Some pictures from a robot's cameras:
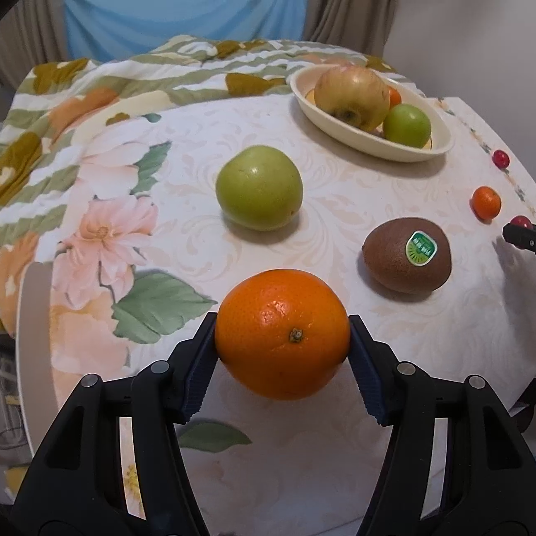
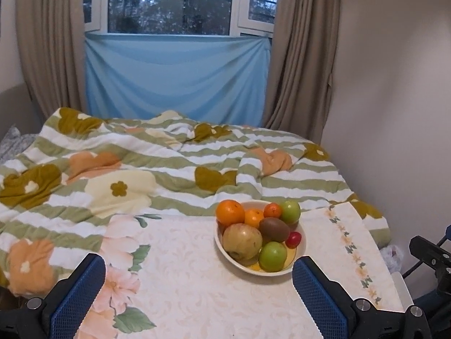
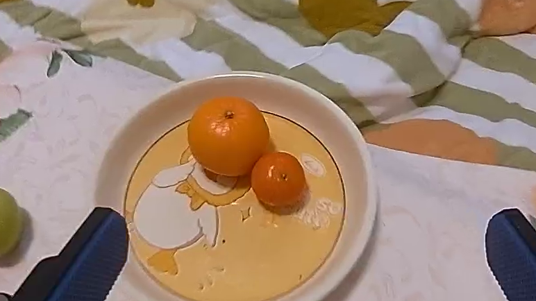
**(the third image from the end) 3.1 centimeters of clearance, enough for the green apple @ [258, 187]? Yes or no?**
No

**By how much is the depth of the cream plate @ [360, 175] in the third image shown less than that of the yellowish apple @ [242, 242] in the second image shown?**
8.1 centimeters

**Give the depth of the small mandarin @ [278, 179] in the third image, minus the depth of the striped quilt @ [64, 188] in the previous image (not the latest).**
-55.4 centimeters

